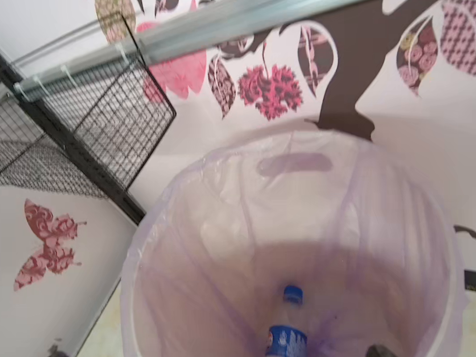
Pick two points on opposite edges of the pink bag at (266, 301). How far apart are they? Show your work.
True span ≈ 25.5 cm
Edges: (121, 302), (466, 300)
Apparent span = √((466 − 121)² + (302 − 300)²) = 345 px
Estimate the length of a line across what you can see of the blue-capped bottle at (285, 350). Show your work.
True span ≈ 5.9 cm
Edges: (265, 346), (306, 355)
Apparent span = √((306 − 265)² + (355 − 346)²) = 42 px
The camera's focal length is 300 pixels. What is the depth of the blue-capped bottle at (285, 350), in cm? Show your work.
Depth = focal length × true span / apparent span = 300 × 5.9 / 42 = 42.1 cm
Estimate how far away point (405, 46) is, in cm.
28.5
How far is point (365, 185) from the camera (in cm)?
29.8
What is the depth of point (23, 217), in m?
0.617
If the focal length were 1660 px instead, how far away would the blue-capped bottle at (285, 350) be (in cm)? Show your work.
Depth = focal length × true span / apparent span = 1660 × 5.9 / 42 = 233.2 cm
